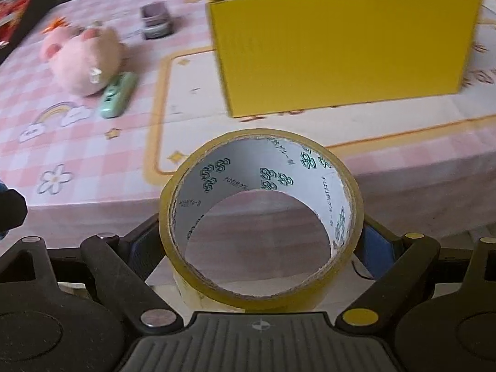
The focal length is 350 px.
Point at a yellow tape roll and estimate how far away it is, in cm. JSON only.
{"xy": [246, 159], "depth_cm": 15.6}
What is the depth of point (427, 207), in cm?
29.9
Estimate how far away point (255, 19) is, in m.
0.255
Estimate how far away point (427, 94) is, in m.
0.321
